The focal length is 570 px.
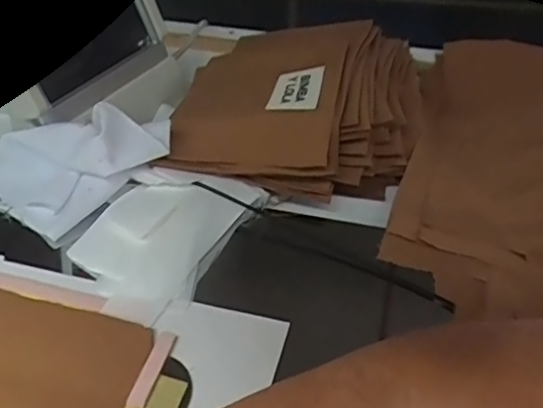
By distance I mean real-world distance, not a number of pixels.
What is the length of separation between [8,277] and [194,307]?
12.9 centimetres

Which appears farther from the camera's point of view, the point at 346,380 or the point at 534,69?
the point at 534,69

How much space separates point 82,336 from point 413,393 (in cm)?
20.5

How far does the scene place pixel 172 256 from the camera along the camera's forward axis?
37.9 centimetres

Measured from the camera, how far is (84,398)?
1.000ft

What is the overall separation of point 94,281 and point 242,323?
105 mm

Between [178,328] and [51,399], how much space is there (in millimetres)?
80

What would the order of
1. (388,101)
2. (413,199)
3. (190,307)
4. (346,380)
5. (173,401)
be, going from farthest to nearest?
1. (388,101)
2. (413,199)
3. (190,307)
4. (173,401)
5. (346,380)

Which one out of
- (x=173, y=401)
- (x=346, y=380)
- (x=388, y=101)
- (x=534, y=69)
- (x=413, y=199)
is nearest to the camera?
(x=346, y=380)

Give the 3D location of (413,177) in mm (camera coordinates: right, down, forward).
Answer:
(107, -20, 431)

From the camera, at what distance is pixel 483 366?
207mm

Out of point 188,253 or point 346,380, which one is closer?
point 346,380

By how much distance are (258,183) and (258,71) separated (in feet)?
0.40

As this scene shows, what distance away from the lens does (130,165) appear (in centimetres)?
41.2

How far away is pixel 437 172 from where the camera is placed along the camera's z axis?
1.454 feet

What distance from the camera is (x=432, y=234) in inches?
15.35

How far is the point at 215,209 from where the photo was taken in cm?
40.3

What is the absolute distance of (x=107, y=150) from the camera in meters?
0.40

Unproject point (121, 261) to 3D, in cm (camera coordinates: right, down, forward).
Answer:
(-10.0, 3.8, 37.9)

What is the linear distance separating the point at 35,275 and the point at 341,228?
212 mm

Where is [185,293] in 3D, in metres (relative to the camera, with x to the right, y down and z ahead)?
(-0.054, 0.057, 0.364)

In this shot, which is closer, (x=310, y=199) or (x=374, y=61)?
(x=310, y=199)

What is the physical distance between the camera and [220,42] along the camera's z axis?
60.5 centimetres
